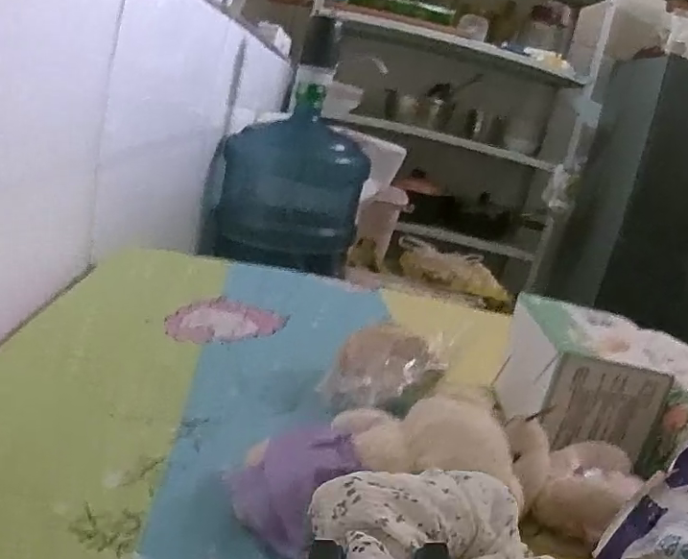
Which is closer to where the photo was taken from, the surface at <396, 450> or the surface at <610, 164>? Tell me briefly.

The surface at <396, 450>, by the look of it.

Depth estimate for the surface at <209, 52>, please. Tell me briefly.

778 mm, roughly.

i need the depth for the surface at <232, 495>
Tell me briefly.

The depth is 203 mm.

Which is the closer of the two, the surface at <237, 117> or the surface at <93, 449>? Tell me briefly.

The closer one is the surface at <93, 449>.

